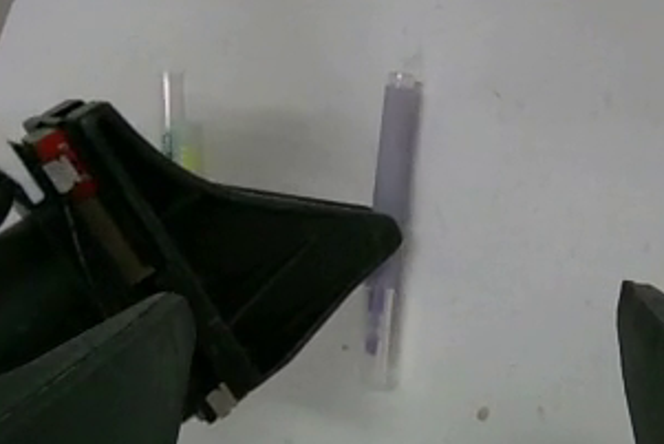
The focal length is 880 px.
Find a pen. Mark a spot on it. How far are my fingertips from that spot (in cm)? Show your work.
Where the fingertips would meet: at (403, 307), depth ≈ 14.9 cm
Pen: at (402, 89), depth ≈ 33.8 cm
Forward = object depth − fingertip depth = 33.8 − 14.9 = 18.9 cm
Right of the fingertips ≈ -0.7 cm
Down from the fingertips ≈ -6.0 cm
Distance = √(forward² + right² + down²) = √(18.9² + (-0.7)² + (-6.0)²) = 19.8 cm
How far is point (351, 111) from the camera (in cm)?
35.5
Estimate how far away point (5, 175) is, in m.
0.26
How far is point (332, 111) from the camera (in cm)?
36.1
